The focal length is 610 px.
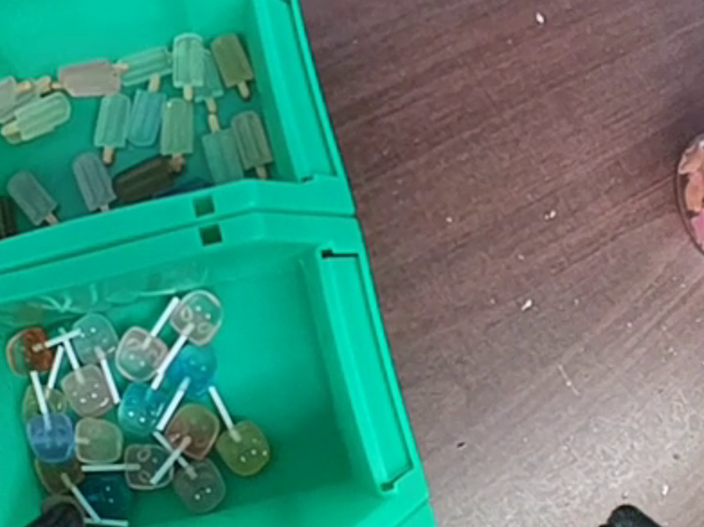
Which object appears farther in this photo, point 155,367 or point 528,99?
point 528,99

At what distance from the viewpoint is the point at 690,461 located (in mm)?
286

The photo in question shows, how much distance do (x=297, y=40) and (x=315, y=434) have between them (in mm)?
174

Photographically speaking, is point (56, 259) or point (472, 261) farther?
point (472, 261)

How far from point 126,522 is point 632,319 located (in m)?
0.264

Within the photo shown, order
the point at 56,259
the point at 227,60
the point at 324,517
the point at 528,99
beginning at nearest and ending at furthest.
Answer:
the point at 56,259, the point at 324,517, the point at 227,60, the point at 528,99

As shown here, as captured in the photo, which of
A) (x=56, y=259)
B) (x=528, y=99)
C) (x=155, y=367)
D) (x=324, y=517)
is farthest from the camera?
(x=528, y=99)

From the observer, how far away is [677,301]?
11.70 inches

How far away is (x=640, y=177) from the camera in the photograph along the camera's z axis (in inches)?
11.98

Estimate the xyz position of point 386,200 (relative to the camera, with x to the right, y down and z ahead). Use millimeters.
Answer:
(16, -30, 285)

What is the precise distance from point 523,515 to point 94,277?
0.729 feet

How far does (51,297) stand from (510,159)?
22.1 centimetres

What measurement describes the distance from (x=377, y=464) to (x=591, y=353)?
0.132 metres

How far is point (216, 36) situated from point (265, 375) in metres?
0.164

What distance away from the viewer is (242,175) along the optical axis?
26.9 centimetres

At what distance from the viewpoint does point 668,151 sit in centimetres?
30.9

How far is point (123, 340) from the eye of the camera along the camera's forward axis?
0.251 metres

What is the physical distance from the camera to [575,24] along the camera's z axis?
31.3 cm

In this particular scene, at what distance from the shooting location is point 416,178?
288 millimetres

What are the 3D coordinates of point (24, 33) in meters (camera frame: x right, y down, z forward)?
(-0.144, -0.100, 0.227)

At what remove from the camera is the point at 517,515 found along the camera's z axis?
272mm

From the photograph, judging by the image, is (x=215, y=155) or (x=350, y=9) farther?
(x=350, y=9)

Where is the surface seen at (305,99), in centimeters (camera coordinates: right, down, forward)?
(-2.0, -6.9, 25.0)
